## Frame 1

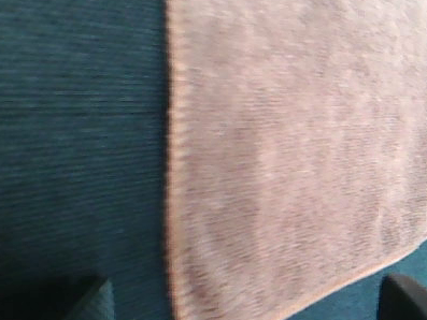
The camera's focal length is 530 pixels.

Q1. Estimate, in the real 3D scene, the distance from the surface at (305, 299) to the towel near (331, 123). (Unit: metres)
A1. approximately 0.063 m

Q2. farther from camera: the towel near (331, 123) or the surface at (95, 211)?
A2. the towel near (331, 123)

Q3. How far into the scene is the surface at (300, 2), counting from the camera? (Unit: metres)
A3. approximately 0.172 m

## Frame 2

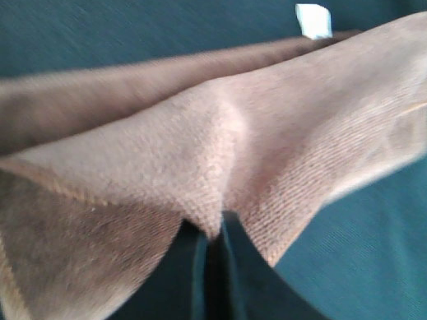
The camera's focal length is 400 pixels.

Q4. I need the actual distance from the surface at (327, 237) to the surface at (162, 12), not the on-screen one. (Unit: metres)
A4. approximately 0.193 m

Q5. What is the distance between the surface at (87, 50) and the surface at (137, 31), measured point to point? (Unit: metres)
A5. approximately 0.034 m

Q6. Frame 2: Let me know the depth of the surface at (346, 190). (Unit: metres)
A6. approximately 0.314 m

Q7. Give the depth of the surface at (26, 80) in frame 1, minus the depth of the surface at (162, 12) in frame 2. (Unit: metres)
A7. -0.139 m

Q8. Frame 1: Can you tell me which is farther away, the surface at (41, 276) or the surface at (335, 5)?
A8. the surface at (335, 5)

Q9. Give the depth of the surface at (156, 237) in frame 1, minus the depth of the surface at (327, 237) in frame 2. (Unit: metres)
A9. -0.164 m

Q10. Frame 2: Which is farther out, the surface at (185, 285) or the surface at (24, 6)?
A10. the surface at (24, 6)

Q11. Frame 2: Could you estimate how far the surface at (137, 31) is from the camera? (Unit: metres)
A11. approximately 0.235 m

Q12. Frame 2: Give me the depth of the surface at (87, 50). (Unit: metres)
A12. approximately 0.215 m

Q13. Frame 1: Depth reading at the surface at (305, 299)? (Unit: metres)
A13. approximately 0.184 m

